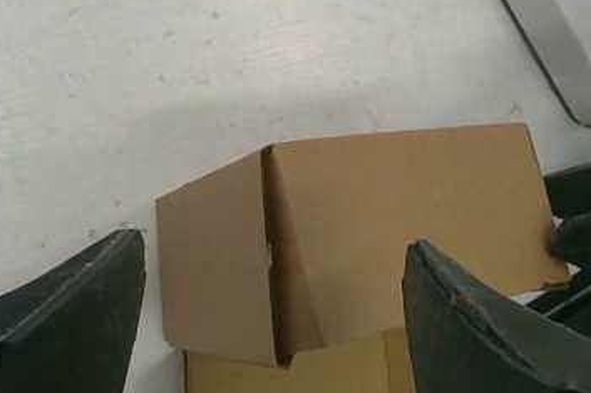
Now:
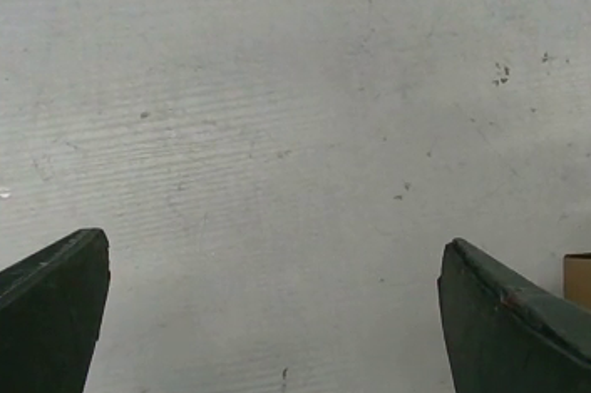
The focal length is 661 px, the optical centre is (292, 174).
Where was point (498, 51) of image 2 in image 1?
out of view
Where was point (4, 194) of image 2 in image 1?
out of view
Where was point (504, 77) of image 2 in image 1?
out of view
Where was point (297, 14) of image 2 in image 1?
out of view
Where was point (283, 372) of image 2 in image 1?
out of view
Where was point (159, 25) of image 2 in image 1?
out of view
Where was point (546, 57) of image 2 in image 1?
out of view
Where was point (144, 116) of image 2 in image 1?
out of view
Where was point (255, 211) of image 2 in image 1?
out of view
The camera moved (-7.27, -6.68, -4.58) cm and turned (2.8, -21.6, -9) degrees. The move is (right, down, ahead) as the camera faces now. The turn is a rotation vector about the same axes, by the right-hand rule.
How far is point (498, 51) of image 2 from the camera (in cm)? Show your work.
In image 1: out of view, so can't triangulate
Estimated depth ≈ 33.1 cm
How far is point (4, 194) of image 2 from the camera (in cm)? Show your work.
In image 1: out of view, so can't triangulate
Estimated depth ≈ 29.0 cm
